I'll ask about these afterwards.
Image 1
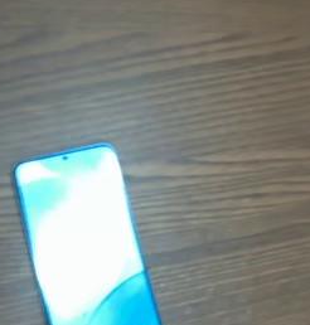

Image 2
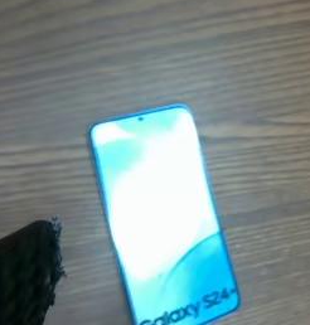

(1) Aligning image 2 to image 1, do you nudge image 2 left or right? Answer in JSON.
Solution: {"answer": "left"}
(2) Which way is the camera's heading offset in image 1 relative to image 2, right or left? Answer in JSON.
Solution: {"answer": "right"}
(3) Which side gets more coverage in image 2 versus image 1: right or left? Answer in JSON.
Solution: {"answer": "left"}
